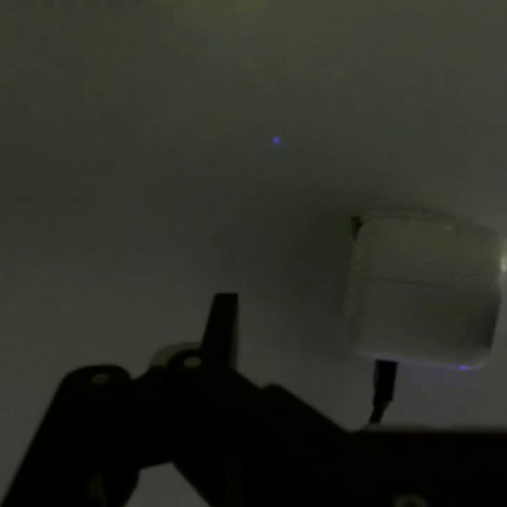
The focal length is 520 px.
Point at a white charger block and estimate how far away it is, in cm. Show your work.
Pixel: (428, 296)
Endpoints: (347, 280), (502, 295)
Apparent span = √((502 − 347)² + (295 − 280)²) = 156 px
True span ≈ 4.8 cm
Depth = focal length × true span / apparent span = 520 × 4.8 / 156 = 16.0 cm
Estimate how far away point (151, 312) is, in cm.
19.9
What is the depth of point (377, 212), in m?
0.19
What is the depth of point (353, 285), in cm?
16.6
